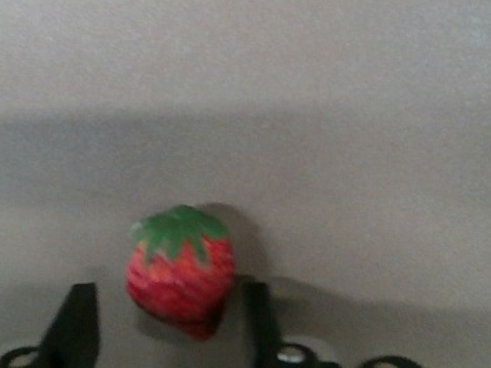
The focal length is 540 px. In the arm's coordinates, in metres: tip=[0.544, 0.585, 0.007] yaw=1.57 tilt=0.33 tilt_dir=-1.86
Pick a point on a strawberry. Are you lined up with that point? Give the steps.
Strawberry: pixel (181, 270)
Where the gripper would land: (169, 309)
Error right in the picture ≈ 0.010 m
Error up in the picture ≈ 0.018 m
Picture right, in the arm's axes = (cos(yaw), sin(yaw)) = (cos(1.57), sin(1.57)) = (0.001, 1.000)
Picture up, in the arm's axes = (-sin(yaw), cos(yaw)) = (-1.000, 0.001)
Move = error right · picture right + error up · picture up = 0.010 · (0.001, 1.000) + 0.018 · (-1.000, 0.001) = (-0.018, 0.010) m
Target = tip + move = (0.544, 0.585) + (-0.018, 0.010) = (0.526, 0.595) m
Length of the move = √((-0.018)² + 0.010²) = 0.021 m
Lined up (within 0.02 m)? 0.021 ≥ 0.02, so no
